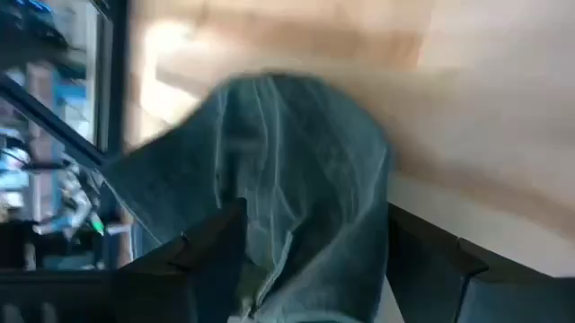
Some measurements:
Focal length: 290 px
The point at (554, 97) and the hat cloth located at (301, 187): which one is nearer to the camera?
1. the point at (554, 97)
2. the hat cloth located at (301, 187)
1
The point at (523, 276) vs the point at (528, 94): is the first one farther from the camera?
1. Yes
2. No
2
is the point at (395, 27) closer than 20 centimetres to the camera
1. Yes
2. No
1
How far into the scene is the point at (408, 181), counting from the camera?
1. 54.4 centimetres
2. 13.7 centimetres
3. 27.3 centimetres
2
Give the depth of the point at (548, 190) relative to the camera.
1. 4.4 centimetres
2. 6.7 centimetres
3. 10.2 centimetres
3
